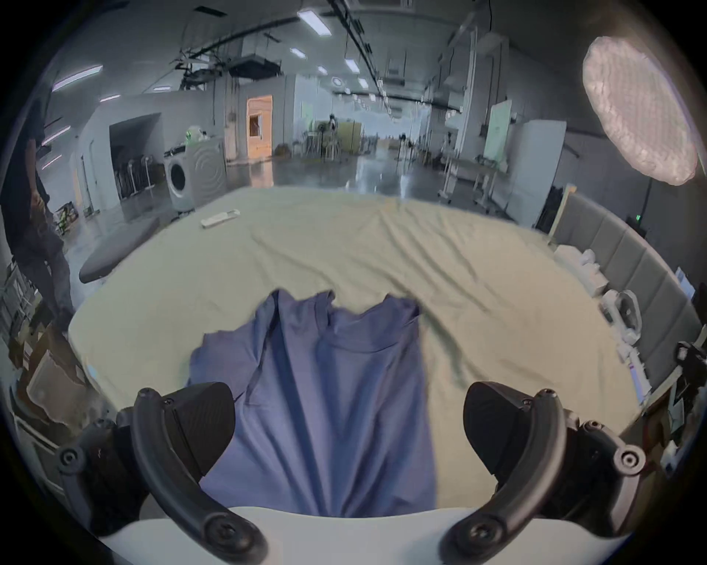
Depth comparison of the point at <358, 327> and the point at <349, 105>: the farther is the point at <349, 105>.
Of the point at <370, 258> and the point at <348, 405>, the more remote from the camera is the point at <370, 258>.
The point at <475, 165> is farther from the camera than the point at <308, 353> by 2.221 m.
